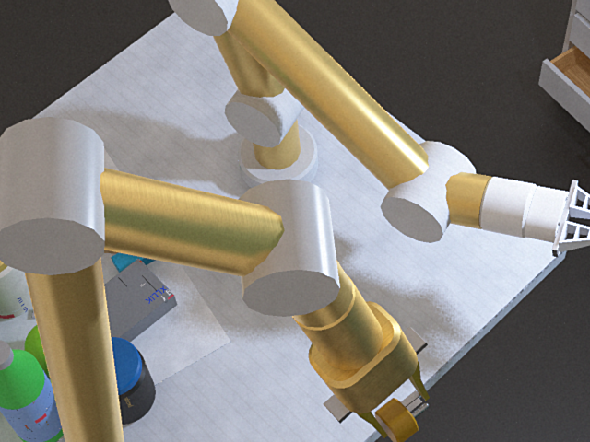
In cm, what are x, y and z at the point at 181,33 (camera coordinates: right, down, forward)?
(-16.9, -27.8, 173.5)

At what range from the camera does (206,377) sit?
1.443 metres

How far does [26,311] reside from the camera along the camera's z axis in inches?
58.97

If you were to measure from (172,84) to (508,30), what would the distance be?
56.43 inches

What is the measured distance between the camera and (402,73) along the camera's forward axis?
285.8 cm

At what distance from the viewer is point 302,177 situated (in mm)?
1551

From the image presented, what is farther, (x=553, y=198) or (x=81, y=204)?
(x=553, y=198)

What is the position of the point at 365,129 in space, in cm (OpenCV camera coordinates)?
(8.0, -10.4, 133.5)

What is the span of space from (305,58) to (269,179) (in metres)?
0.265

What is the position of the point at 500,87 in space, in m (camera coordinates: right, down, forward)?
(0.492, -0.322, 2.816)

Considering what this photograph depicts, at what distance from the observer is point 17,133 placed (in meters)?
0.663

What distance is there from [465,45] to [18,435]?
1811mm

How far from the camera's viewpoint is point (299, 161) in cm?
155.9

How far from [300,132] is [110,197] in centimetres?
92.8

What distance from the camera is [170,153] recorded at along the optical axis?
1.623m

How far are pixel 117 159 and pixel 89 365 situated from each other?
2.740ft

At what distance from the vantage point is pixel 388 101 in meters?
2.815

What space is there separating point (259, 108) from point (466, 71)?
1.515m

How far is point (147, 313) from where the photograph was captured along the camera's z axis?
1.460m
